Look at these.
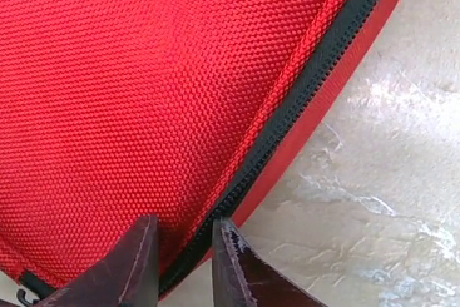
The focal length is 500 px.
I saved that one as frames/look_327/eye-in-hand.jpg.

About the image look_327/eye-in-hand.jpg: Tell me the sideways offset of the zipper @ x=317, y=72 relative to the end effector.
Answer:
right: 3.5 cm
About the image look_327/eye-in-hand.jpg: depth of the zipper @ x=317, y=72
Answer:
roughly 13.2 cm
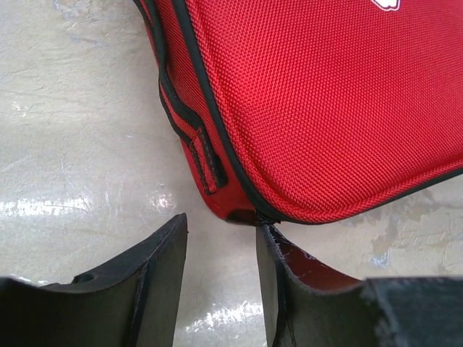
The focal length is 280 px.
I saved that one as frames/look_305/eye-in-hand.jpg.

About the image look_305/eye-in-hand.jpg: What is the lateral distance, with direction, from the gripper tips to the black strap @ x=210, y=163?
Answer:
left: 0.4 cm
